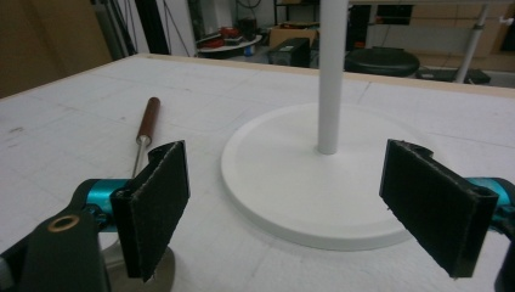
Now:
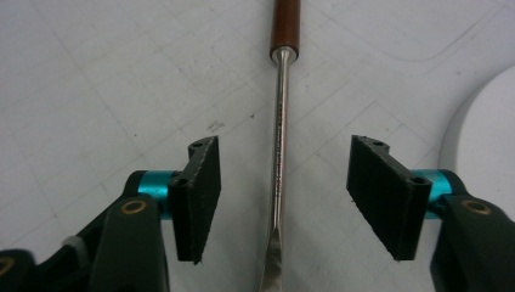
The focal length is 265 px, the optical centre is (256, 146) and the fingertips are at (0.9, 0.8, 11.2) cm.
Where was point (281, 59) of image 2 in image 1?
[141, 141]
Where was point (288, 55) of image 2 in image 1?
[145, 139]
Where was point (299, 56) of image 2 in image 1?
[153, 141]
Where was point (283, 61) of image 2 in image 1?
[143, 144]
